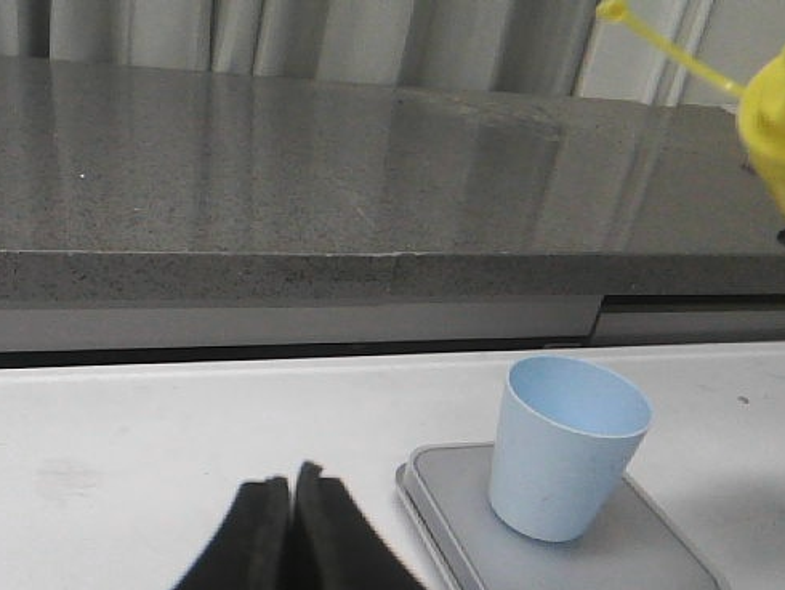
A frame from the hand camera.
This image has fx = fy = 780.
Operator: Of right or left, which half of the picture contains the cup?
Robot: right
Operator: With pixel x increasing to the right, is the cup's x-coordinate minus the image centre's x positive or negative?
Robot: positive
